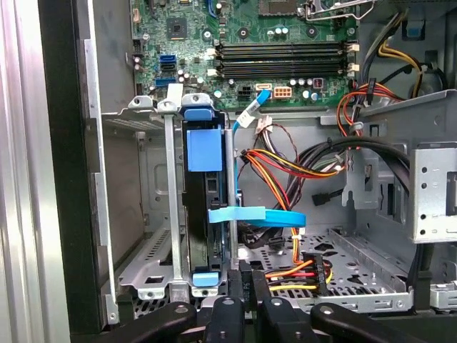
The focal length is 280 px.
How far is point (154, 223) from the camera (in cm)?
33.4
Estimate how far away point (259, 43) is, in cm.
30.2
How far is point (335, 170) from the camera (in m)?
0.27
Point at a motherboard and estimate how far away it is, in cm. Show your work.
Pixel: (230, 49)
Edge pixels: (133, 55), (352, 55)
Size in the image = 352 − 133 = 219 px
Actual size ≈ 23.1 cm
Distance from the camera = focal length × actual size / size in the image = 280 × 23.1 / 219 = 29.5 cm
